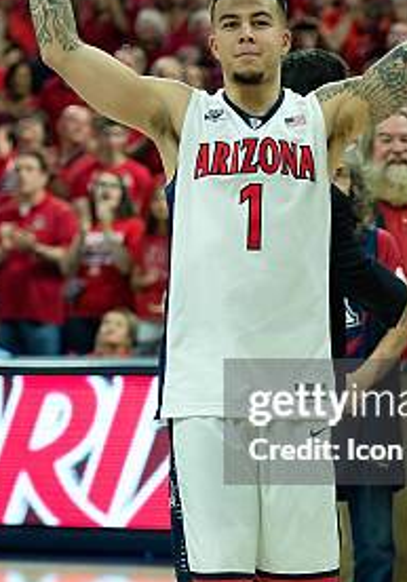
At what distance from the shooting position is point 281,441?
6.61 m

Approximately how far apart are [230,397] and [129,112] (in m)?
0.92

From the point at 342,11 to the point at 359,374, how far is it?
26.3ft

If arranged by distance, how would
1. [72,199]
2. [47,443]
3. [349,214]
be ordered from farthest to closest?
1. [72,199]
2. [47,443]
3. [349,214]

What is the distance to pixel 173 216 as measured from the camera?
680 centimetres

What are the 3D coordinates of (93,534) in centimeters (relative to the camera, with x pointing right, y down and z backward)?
(-65, 144, -1375)

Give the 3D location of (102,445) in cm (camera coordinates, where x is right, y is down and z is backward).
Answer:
(-59, 91, -1360)

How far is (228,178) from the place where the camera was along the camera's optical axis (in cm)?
665

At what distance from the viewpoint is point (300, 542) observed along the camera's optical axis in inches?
259

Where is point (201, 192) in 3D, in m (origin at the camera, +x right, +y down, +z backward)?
(-0.01, -0.28, -6.67)

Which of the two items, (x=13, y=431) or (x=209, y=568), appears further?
(x=13, y=431)

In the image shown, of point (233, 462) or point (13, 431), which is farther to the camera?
point (13, 431)

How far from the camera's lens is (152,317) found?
14824mm

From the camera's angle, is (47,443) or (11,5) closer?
(47,443)

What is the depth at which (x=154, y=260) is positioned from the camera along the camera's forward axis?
48.7 ft

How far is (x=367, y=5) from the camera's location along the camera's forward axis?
16.8 metres

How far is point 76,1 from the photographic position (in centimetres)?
1924

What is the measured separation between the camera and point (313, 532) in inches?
260

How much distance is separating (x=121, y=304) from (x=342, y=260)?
22.7ft

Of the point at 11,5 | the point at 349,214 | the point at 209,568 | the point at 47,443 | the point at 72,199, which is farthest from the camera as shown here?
the point at 11,5

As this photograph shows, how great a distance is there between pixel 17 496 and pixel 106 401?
839 mm

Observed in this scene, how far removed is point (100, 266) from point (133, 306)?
342 millimetres

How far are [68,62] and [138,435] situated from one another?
268 inches
